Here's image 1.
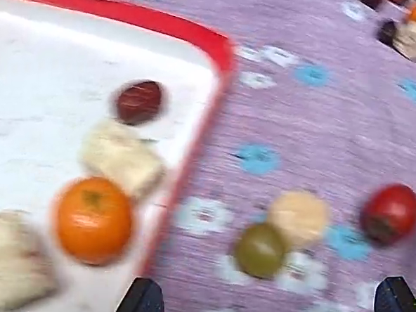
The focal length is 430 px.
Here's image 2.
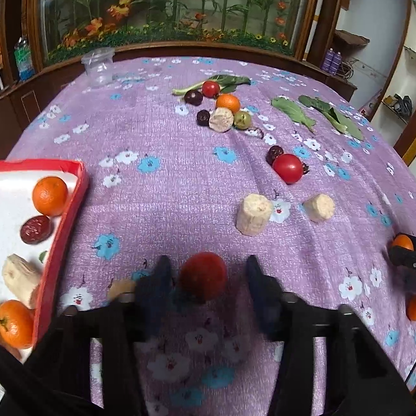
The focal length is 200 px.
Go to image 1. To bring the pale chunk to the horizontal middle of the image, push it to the left.
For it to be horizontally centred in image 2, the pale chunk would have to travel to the right.
